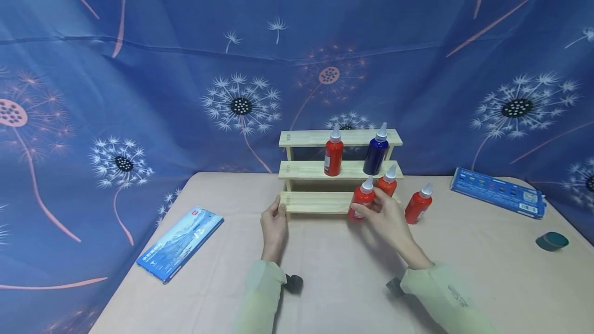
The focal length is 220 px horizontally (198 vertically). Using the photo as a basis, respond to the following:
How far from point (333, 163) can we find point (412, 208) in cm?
22.2

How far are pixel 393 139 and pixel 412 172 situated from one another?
22.6 cm

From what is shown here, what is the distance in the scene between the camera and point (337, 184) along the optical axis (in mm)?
588

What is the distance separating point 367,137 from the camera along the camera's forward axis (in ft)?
1.737

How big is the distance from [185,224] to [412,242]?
0.513m

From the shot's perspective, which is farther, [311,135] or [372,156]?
[311,135]

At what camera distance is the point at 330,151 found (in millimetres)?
471

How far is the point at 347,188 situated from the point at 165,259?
477 millimetres

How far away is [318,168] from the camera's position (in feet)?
1.794

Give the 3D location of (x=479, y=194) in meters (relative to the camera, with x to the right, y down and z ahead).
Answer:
(0.503, 0.080, 0.576)

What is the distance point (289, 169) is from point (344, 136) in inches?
6.44

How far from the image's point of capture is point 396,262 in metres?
0.469

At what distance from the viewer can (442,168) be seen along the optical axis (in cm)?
66.7

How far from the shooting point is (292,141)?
548 millimetres

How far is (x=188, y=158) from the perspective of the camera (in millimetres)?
659

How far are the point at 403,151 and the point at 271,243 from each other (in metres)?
0.459

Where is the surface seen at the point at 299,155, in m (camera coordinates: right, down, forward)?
(0.025, -0.039, 0.659)

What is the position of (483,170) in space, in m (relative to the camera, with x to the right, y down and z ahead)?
(0.584, 0.009, 0.656)

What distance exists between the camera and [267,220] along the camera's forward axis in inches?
18.93

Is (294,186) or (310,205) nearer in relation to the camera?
(310,205)

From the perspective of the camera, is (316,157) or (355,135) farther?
(316,157)
